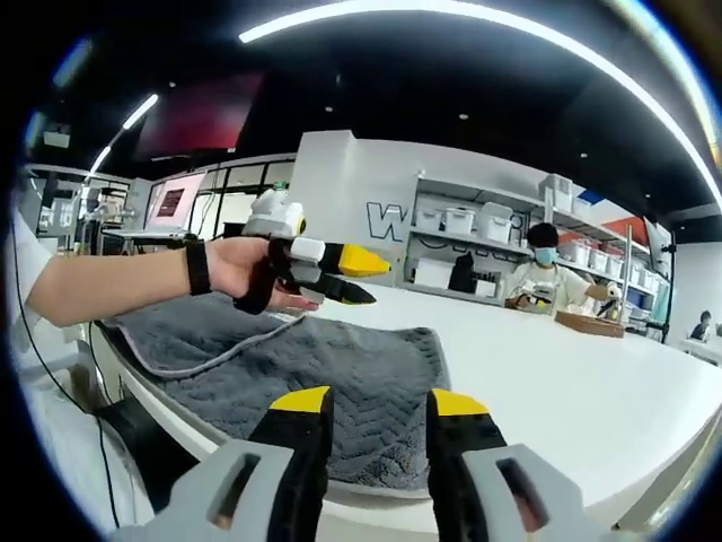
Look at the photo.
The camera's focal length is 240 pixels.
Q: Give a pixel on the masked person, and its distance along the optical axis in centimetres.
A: x=542, y=262, 124 centimetres
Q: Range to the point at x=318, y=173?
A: 279 centimetres
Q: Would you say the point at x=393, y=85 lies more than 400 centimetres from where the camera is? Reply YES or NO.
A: NO
